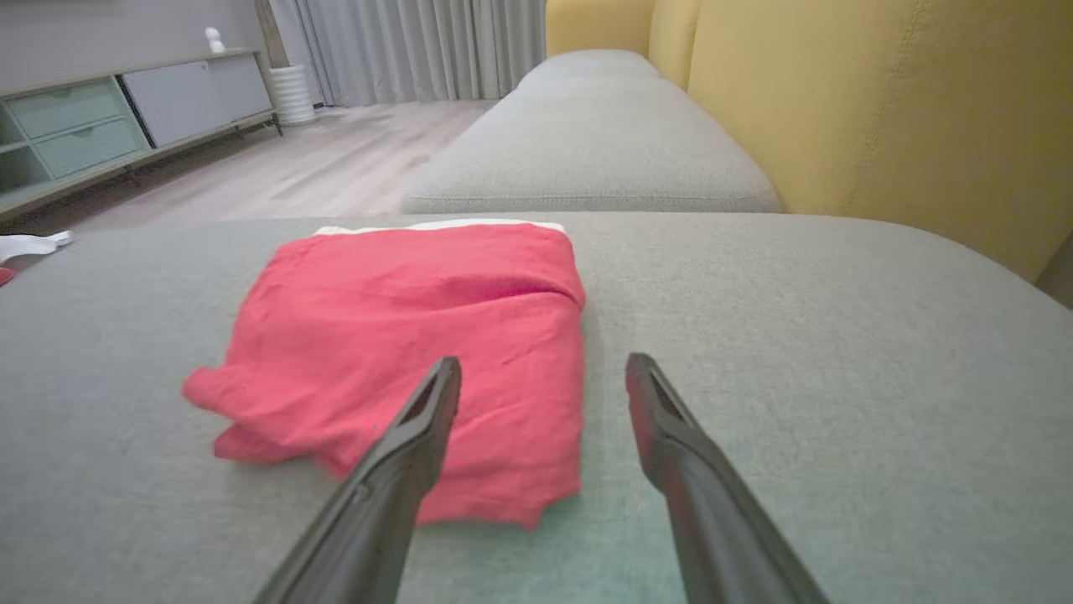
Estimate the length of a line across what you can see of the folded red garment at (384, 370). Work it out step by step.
Actual size ≈ 16.6 cm
Edges: (219, 365), (582, 376)
Size in the image = √((582 - 219)² + (376 - 365)²) = 363 px
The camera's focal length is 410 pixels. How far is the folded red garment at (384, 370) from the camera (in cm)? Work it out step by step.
Distance = focal length × actual size / size in the image = 410 × 16.6 / 363 = 18.7 cm
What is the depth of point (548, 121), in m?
0.78
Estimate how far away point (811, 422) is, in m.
0.19
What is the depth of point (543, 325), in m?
0.19
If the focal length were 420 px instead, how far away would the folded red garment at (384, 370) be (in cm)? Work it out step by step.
Distance = focal length × actual size / size in the image = 420 × 16.6 / 363 = 19.2 cm
